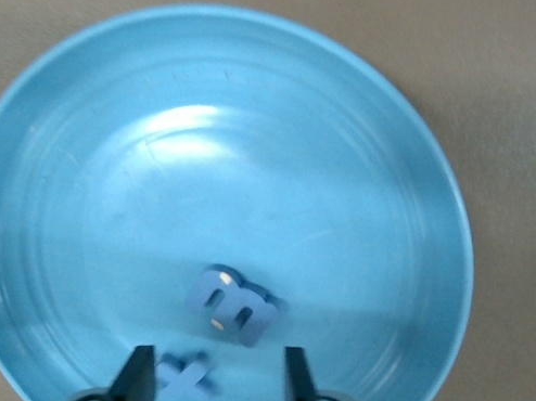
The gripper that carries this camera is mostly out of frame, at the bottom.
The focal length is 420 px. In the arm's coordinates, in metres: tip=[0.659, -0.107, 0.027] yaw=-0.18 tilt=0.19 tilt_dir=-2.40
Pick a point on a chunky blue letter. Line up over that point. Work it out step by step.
Chunky blue letter: at (232, 305)
Going straight down, the gripper lands at: (228, 346)
Error right in the picture ≈ 0.004 m
Error up in the picture ≈ 0.024 m
Picture right, in the arm's axes = (cos(yaw), sin(yaw)) = (cos(-0.18), sin(-0.18)) = (0.984, -0.179)
Picture up, in the arm's axes = (-sin(yaw), cos(yaw)) = (0.179, 0.984)
Move = error right × picture right + error up × picture up = 0.004 × (0.984, -0.179) + 0.024 × (0.179, 0.984) = (0.008, 0.023) m
Target = tip + move = (0.659, -0.107) + (0.008, 0.023) = (0.667, -0.084) m
Distance to move = √(0.008² + 0.023²) = 0.024 m
Lined up before the move (within 0.02 m)? 0.024 ≥ 0.02, so no
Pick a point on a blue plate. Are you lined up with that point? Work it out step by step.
Blue plate: at (89, 155)
Going straight down, the gripper lands at: (228, 346)
Error right in the picture ≈ -0.055 m
Error up in the picture ≈ 0.088 m
Picture right, in the arm's axes = (cos(yaw), sin(yaw)) = (cos(-0.18), sin(-0.18)) = (0.984, -0.179)
Picture up, in the arm's axes = (-sin(yaw), cos(yaw)) = (0.179, 0.984)
Move = error right × picture right + error up × picture up = -0.055 × (0.984, -0.179) + 0.088 × (0.179, 0.984) = (-0.038, 0.096) m
Target = tip + move = (0.659, -0.107) + (-0.038, 0.096) = (0.621, -0.011) m
Distance to move = √((-0.038)² + 0.096²) = 0.103 m
Lined up (within 0.02 m)? 0.103 ≥ 0.02, so no
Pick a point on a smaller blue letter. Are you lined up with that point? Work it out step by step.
Smaller blue letter: at (186, 372)
Going straight down, the gripper lands at: (228, 346)
Error right in the picture ≈ -0.020 m
Error up in the picture ≈ -0.013 m
Picture right, in the arm's axes = (cos(yaw), sin(yaw)) = (cos(-0.18), sin(-0.18)) = (0.984, -0.179)
Picture up, in the arm's axes = (-sin(yaw), cos(yaw)) = (0.179, 0.984)
Move = error right × picture right + error up × picture up = -0.020 × (0.984, -0.179) + (-0.013) × (0.179, 0.984) = (-0.022, -0.009) m
Target = tip + move = (0.659, -0.107) + (-0.022, -0.009) = (0.637, -0.116) m
Distance to move = √((-0.022)² + (-0.009)²) = 0.024 m
Lined up (within 0.02 m)? 0.024 ≥ 0.02, so no
